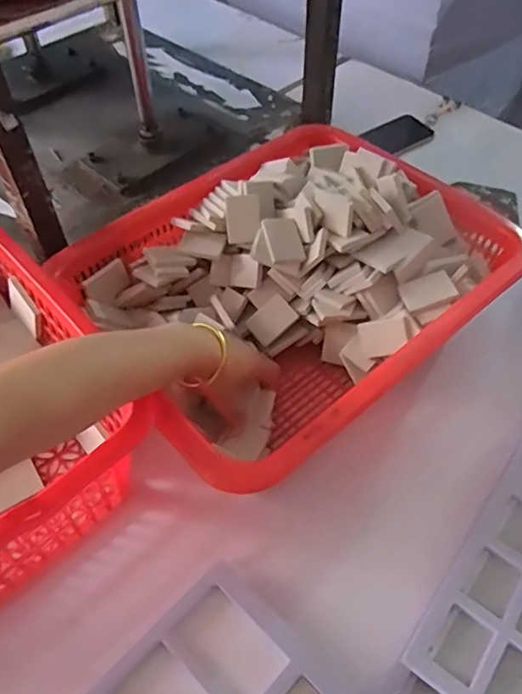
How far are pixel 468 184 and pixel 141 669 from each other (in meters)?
0.78

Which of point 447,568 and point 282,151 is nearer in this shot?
point 447,568

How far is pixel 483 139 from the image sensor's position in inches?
36.87

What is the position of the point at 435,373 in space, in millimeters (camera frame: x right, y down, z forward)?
(212, 33, 676)

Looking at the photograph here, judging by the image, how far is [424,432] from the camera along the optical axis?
0.62 meters

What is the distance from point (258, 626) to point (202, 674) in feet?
0.20

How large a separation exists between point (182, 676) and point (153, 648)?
34mm

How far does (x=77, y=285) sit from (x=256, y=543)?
348 millimetres

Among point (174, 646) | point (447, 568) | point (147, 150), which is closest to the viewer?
point (174, 646)

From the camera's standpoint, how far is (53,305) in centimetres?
58.1

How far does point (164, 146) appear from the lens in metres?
0.82

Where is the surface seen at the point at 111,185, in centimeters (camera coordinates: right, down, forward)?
(-21.2, -22.9, 78.7)

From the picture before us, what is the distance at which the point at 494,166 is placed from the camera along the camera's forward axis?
0.90 m

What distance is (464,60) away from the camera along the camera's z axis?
1.19 meters

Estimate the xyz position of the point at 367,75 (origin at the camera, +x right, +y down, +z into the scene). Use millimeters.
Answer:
(201, -513, 1060)

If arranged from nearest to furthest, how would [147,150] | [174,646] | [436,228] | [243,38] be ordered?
[174,646], [436,228], [147,150], [243,38]

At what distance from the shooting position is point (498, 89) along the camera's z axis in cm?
133.5

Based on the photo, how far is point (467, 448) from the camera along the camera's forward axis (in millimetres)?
605

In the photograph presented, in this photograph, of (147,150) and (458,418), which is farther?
(147,150)

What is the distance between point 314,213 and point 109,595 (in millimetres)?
442

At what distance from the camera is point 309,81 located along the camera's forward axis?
0.84 m

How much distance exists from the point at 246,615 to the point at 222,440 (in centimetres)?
16.9

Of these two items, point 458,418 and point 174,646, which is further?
point 458,418
